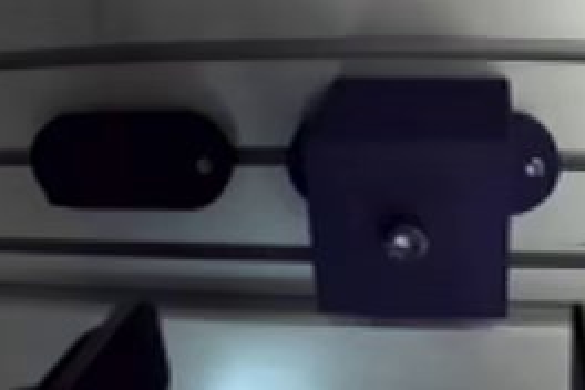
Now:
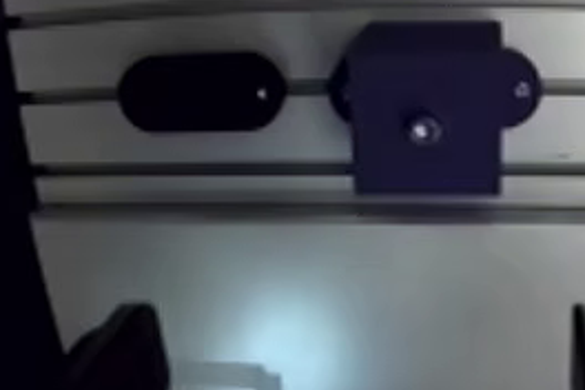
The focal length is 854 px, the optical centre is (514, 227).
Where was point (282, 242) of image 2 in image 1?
[236, 339]
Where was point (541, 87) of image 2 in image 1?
[559, 162]
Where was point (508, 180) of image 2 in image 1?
[515, 274]
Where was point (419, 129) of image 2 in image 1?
[401, 240]
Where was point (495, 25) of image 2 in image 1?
[501, 84]
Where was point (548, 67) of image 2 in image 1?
[568, 136]
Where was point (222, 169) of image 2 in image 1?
[162, 249]
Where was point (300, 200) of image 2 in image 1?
[256, 289]
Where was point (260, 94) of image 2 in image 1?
[201, 166]
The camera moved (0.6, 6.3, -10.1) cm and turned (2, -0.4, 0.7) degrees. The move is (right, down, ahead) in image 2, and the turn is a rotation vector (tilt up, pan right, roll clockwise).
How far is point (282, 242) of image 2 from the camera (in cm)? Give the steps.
Match in image 1: (236, 339)
Lens distortion: too large to triangulate
Depth by eye ≈ 50.6 cm
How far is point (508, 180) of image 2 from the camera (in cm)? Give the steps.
Match in image 1: (515, 274)
Lens distortion: small
Corrected for the turn = (515, 274) rotated by (-2, 0.4, -0.7) degrees = (522, 304)
Parallax in y = 304 - 180 = 124 px
Pixels from centre = 304 - 227 = 77 px
Depth = (focal length × move down - pixels from centre × move ahead) / parallax = (854 × 6.3 - 77 × (-10.1)) / 124 = (5380.2 - (-777.7)) / 124 = 6157.9 / 124 = 49.7 cm
